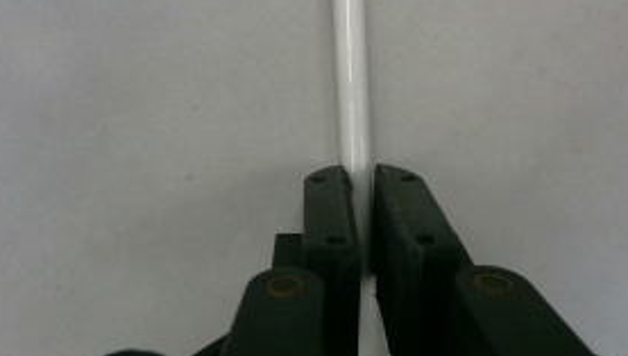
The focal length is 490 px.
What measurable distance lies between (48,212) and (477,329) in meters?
0.093

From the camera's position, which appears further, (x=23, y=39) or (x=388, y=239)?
(x=23, y=39)

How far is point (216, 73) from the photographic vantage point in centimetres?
10.9

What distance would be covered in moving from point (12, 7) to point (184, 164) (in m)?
0.050

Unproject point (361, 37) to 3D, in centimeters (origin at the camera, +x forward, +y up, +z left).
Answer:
(11.0, 3.2, -1.1)

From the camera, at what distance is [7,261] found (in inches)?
4.27

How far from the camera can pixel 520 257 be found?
11.3 centimetres

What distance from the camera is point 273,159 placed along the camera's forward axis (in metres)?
0.110

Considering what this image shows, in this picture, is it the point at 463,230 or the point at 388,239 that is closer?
the point at 388,239

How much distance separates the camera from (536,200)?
0.113m

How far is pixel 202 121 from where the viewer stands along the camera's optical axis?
10.9cm

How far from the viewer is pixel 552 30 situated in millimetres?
112

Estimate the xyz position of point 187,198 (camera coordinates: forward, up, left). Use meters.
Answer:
(0.110, -0.004, 0.028)

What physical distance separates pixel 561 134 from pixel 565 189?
0.013 m

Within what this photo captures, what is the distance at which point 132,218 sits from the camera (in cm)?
10.9

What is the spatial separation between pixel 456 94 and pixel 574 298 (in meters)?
0.055
